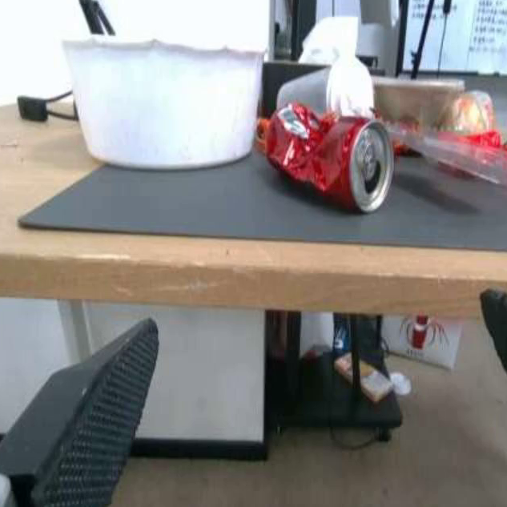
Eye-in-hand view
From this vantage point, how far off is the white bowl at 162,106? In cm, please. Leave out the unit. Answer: 35.5
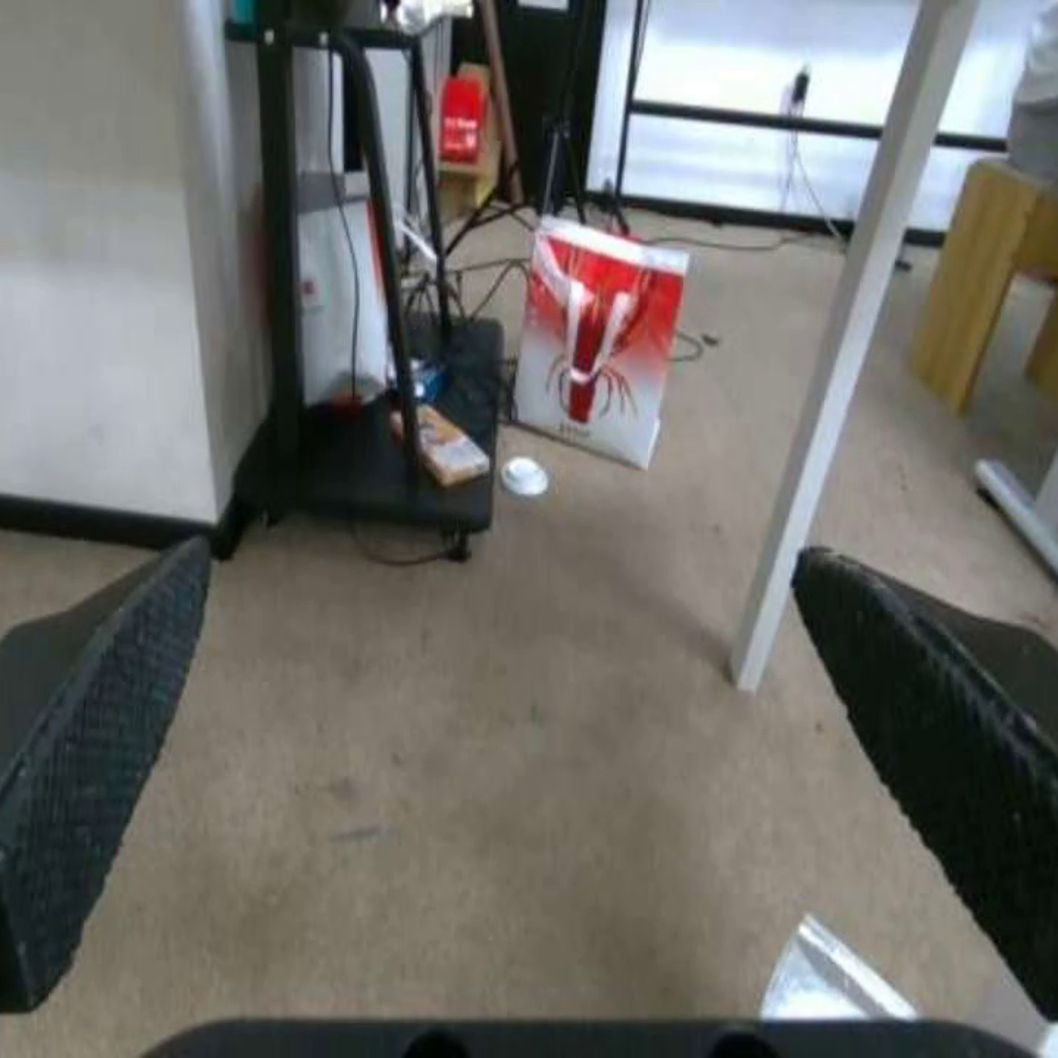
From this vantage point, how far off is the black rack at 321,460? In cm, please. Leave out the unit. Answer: 120.3
